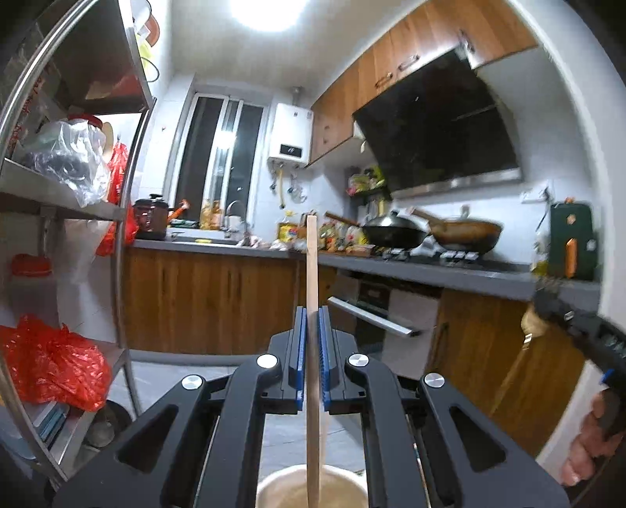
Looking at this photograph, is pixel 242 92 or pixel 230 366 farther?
pixel 242 92

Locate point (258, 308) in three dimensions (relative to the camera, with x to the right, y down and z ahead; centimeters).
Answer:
(-33.0, 32.7, 147.0)

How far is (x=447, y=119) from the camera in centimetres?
85.8

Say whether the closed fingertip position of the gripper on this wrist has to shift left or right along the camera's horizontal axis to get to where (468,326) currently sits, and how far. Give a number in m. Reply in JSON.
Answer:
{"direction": "right", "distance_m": 0.382}

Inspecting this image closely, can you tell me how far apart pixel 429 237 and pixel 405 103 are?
761 mm

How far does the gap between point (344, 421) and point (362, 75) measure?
2007 millimetres

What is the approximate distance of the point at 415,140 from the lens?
1091 millimetres

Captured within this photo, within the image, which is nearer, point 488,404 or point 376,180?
point 488,404

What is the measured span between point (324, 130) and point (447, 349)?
175.2cm

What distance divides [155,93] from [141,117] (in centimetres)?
124.1

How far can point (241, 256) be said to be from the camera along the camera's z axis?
1413mm

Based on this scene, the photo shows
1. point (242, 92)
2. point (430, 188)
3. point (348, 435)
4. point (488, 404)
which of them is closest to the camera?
point (488, 404)

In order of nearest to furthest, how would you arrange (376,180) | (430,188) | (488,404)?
(488,404) → (430,188) → (376,180)

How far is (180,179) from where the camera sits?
1832 millimetres

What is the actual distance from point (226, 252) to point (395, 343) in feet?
3.456

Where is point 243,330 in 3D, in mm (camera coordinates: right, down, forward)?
(-422, 471, 1440)

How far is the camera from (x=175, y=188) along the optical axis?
1.820m

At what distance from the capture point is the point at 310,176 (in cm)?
211.5

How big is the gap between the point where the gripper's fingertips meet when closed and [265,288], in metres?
1.391

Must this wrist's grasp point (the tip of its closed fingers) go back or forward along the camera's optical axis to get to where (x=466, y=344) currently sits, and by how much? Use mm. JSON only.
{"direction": "forward", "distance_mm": 340}

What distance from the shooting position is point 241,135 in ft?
6.661

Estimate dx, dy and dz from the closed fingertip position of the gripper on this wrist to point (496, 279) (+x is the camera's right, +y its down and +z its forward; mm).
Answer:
(391, 14, 266)

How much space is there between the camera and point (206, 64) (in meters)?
1.549

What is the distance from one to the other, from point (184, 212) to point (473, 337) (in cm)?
211.4

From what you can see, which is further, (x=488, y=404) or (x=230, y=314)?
(x=230, y=314)

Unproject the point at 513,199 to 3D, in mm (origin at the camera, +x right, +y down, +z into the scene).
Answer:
(908, -256, 775)

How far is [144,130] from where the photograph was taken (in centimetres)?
55.3
